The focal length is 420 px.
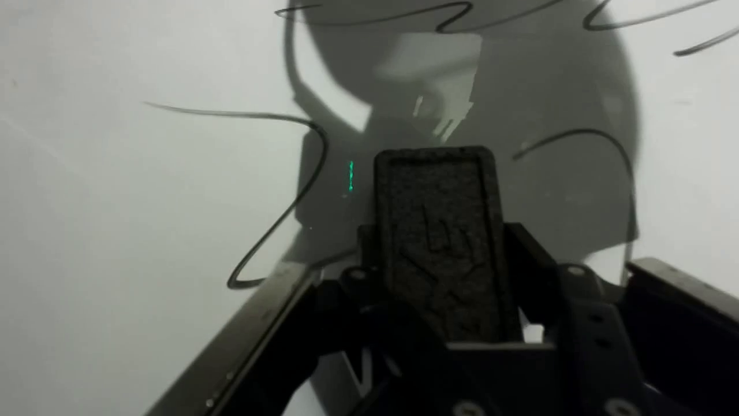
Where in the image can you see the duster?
(439, 190)

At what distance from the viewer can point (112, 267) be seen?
8.86 inches

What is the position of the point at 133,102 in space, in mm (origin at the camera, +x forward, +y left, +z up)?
(252, 140, 63)

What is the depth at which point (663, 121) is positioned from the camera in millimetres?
219

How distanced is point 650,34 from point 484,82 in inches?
3.72

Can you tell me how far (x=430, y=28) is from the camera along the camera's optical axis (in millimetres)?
247

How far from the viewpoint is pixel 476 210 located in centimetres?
16.5

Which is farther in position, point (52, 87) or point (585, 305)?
point (52, 87)

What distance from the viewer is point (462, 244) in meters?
0.158

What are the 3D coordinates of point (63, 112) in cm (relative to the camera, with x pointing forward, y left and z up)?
(25.5, 18.3, 5.7)

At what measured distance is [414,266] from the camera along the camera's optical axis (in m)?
0.153

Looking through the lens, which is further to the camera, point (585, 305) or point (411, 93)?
point (411, 93)

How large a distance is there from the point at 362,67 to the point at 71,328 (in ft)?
0.685

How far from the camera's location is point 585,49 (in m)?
0.233

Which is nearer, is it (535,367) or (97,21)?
(535,367)

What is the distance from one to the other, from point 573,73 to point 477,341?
0.544ft

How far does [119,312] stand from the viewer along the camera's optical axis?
219 mm

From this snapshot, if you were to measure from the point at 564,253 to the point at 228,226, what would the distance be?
170 mm
